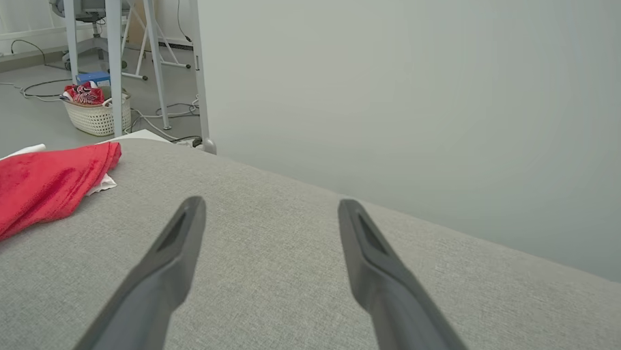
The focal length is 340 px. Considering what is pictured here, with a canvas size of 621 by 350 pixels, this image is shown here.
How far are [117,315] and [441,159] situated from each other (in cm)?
60.5

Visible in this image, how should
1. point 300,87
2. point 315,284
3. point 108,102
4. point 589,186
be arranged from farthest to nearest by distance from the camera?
point 108,102 → point 300,87 → point 589,186 → point 315,284

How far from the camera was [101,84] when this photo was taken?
153.2cm

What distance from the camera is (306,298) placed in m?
0.299

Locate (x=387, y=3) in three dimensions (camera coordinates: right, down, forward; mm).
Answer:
(118, -265, 540)

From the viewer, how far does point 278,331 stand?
0.879 feet

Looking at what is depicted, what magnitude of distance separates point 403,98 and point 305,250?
354mm

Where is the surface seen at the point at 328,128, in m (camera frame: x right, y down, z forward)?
(0.034, -0.093, 0.682)

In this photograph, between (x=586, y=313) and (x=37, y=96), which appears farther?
(x=37, y=96)

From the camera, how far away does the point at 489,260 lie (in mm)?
387

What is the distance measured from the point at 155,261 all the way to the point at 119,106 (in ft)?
4.367

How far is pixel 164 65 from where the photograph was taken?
2576 millimetres

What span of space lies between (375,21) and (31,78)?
2.663 m

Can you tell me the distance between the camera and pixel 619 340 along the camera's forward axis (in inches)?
12.04

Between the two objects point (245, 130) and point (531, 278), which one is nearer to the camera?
point (531, 278)

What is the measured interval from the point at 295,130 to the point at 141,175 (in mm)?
351

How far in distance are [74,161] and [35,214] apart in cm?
8.1

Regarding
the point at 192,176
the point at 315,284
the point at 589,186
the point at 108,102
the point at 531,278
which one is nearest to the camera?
the point at 315,284

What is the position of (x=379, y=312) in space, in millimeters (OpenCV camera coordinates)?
(16, 32, 80)

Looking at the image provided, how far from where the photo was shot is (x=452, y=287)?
0.333m

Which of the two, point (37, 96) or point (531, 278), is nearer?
point (531, 278)

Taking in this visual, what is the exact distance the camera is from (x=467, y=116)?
1.838 feet

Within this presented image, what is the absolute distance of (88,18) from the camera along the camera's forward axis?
2290 millimetres
